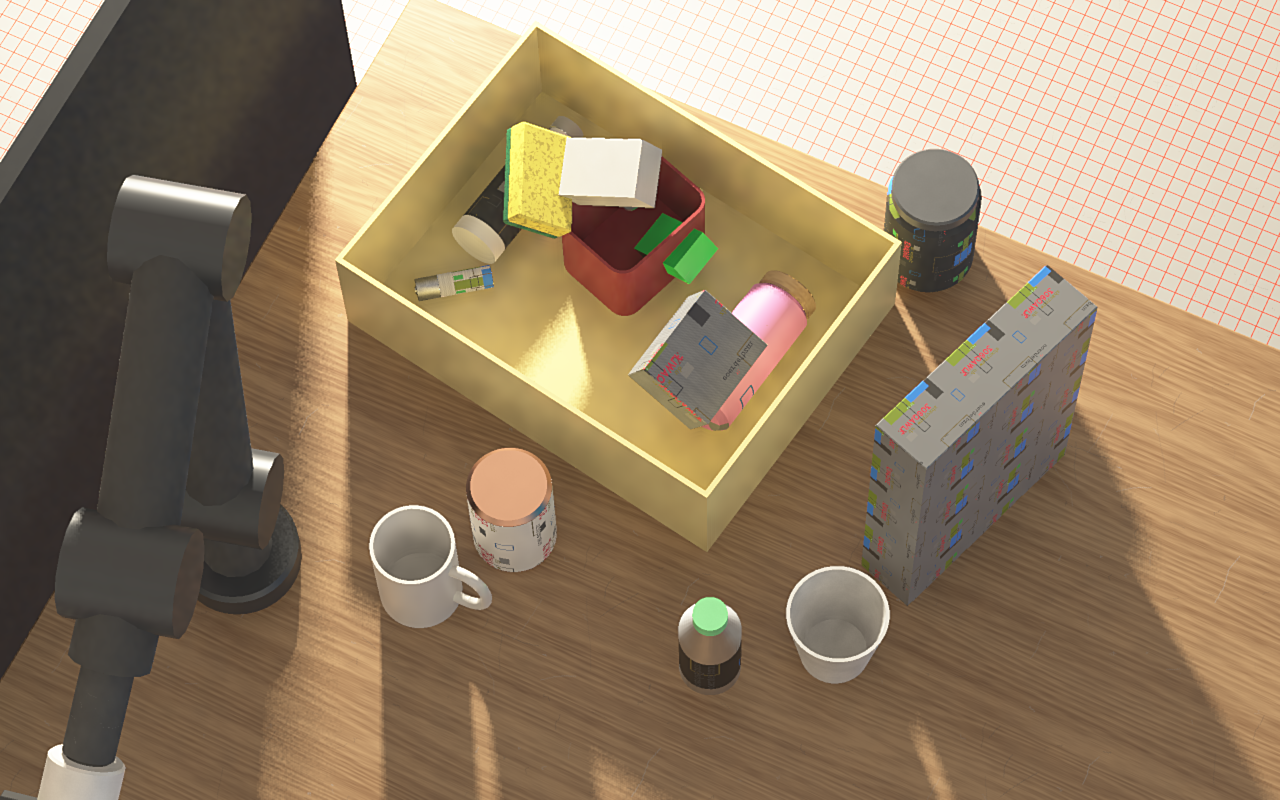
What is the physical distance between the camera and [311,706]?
3.017 meters

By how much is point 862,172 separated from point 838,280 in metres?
0.881

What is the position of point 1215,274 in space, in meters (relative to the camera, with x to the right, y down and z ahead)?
(0.658, -0.144, 3.980)

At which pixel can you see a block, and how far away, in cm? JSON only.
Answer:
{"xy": [610, 172], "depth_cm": 308.0}

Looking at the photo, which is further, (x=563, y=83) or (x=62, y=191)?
(x=563, y=83)

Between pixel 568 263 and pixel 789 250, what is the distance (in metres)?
0.204

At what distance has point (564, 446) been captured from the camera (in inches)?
121.40

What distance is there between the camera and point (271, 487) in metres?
2.931

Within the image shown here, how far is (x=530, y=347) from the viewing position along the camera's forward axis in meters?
3.158

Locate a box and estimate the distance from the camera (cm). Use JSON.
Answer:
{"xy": [975, 434], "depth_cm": 282.3}

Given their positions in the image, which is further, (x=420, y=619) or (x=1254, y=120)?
(x=1254, y=120)

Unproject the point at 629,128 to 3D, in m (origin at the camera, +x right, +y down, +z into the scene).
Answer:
(-0.010, -0.251, 3.218)

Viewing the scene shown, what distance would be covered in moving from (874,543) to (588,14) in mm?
1312

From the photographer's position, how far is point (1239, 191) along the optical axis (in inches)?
158.49

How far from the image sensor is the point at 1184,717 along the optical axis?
2999 mm

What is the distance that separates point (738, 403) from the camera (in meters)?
3.085

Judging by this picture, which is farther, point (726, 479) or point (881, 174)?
point (881, 174)

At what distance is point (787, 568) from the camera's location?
10.054ft

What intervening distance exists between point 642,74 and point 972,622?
1248 millimetres
